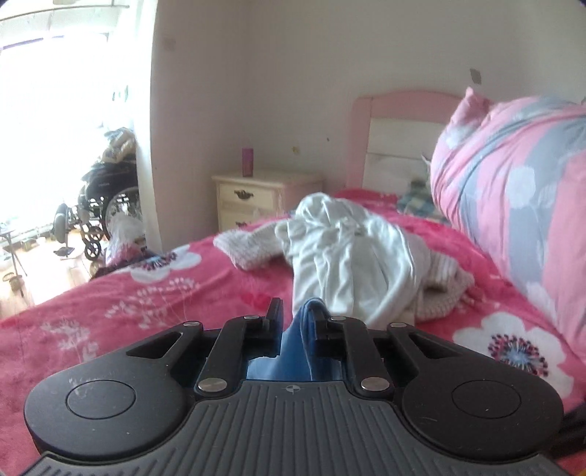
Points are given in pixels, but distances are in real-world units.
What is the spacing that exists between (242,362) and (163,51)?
1.83m

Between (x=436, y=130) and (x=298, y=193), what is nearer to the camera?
(x=436, y=130)

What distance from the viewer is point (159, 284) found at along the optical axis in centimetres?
56.2

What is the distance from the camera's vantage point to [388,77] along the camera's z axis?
1237 millimetres

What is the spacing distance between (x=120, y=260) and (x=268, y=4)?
80.90 inches

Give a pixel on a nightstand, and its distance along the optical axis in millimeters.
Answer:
(256, 193), 1455 millimeters

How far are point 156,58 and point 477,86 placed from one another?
178.2 cm

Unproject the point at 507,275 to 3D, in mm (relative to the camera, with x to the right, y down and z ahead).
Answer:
(515, 82, 517)

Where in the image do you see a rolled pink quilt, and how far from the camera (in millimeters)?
(513, 182), 491 millimeters

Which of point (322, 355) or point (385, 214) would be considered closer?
point (322, 355)

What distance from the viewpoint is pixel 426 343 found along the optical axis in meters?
0.08

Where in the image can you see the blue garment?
[301, 329]

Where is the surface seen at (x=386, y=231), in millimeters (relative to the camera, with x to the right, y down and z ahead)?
(224, -24, 650)

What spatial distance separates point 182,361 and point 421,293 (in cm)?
50.6

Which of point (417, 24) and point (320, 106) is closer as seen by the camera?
point (417, 24)

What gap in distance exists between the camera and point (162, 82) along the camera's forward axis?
4.287ft

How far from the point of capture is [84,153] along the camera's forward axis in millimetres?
2126

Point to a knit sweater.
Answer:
(249, 245)

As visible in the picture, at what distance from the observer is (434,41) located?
1018mm

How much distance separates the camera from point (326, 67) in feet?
4.64

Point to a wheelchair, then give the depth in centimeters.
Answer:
(98,204), 163.7 centimeters

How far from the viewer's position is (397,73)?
1202mm
